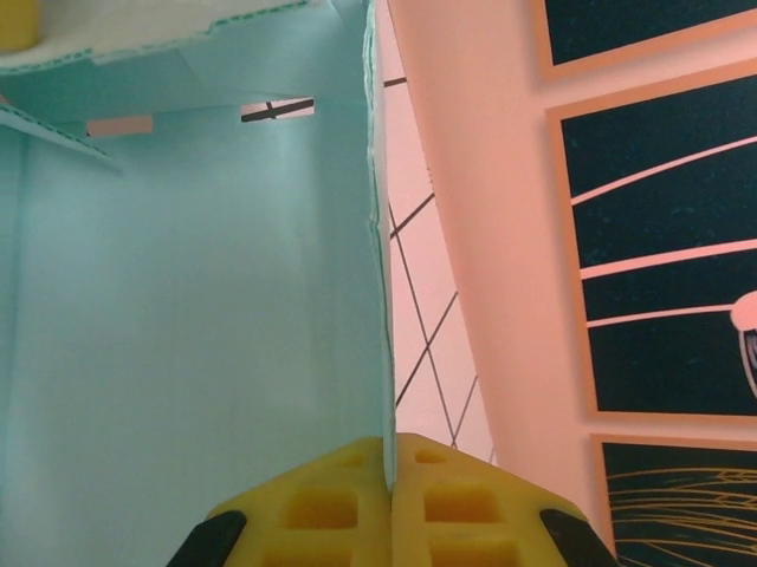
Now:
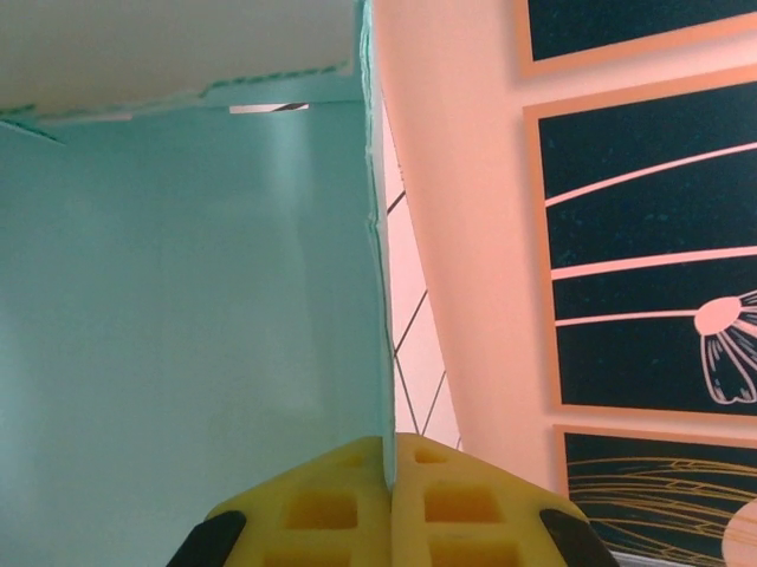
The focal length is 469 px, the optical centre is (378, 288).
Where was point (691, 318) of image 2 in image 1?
[727, 313]
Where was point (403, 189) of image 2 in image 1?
[432, 191]
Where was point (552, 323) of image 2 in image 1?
[584, 324]
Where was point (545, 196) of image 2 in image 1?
[571, 195]
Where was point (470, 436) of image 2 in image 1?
[504, 446]
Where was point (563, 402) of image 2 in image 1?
[599, 408]
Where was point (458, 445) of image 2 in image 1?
[491, 456]
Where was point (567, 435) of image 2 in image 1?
[605, 445]
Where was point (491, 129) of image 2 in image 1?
[515, 132]
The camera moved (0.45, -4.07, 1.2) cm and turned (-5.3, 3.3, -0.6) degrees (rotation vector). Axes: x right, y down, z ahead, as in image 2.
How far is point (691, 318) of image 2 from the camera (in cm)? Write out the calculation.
In image 1: (727, 313)
Lens distortion: small
Corrected for the turn = (727, 313) rotated by (5.3, -3.3, 0.6) degrees = (686, 273)
Disparity in y = 273 − 318 = -45 px
Pixels from centre = 273 − 288 = -15 px
Depth = (focal length × move down − pixels from centre × move ahead) / disparity = (469 × (-4.07) − (-15) × 1.2) / (-45) = (-1908.83 − (-18)) / (-45) = -1890.83 / (-45) = 42.0 cm
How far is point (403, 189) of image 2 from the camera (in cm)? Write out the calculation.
In image 1: (432, 191)
Lens distortion: small
Corrected for the turn = (432, 191) rotated by (5.3, -3.3, 0.6) degrees = (407, 146)
Disparity in y = 146 − 189 = -43 px
Pixels from centre = 146 − 288 = -142 px
Depth = (focal length × move down − pixels from centre × move ahead) / disparity = (469 × (-4.07) − (-142) × 1.2) / (-43) = (-1908.83 − (-170.4)) / (-43) = -1738.43 / (-43) = 40.4 cm
